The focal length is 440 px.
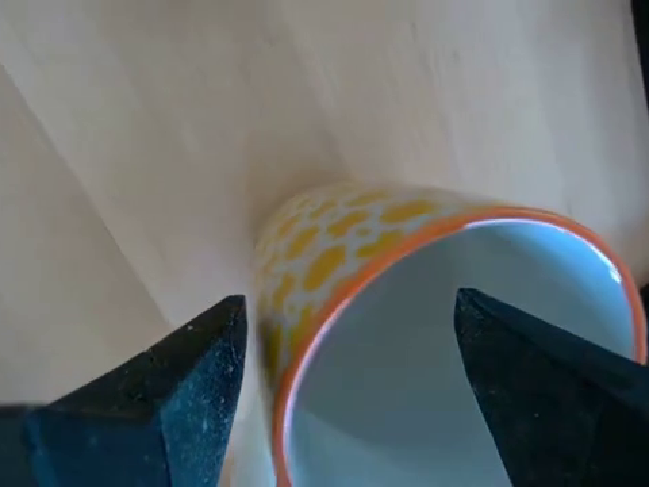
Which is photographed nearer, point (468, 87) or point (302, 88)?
point (302, 88)

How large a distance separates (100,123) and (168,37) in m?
0.038

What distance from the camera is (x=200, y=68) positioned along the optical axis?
0.509ft

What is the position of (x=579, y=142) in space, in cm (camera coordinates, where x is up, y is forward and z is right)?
(4.7, 21.3, 11.9)

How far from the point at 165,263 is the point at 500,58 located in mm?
162

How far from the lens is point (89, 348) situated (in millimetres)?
169

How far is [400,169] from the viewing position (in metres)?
0.189

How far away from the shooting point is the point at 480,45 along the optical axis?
185 millimetres

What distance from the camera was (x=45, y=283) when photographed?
15.8 cm

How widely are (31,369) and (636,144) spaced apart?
0.289 meters

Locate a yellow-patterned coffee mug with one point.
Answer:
[407,257]

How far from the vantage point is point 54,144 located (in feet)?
0.482

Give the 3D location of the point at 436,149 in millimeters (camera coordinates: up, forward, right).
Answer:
(40, 192, 47)

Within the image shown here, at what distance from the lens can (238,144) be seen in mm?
166

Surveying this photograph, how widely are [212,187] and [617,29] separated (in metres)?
0.191

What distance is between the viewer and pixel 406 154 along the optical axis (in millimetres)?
188

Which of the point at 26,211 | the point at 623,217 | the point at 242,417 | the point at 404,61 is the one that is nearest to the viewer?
the point at 26,211

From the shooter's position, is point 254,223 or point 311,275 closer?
point 311,275
